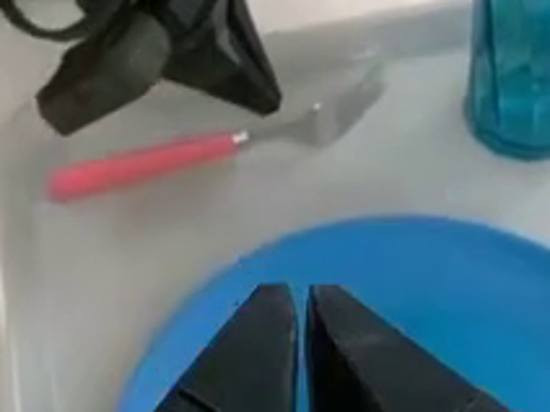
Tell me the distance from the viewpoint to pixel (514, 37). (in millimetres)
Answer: About 392 mm.
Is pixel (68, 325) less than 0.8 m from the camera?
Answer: Yes.
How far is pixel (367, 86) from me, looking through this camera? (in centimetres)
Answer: About 49.1 cm.
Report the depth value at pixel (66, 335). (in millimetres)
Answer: About 395 mm.
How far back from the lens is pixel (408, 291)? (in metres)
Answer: About 0.391 m.
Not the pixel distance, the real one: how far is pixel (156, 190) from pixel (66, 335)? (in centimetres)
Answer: About 9.4 cm.
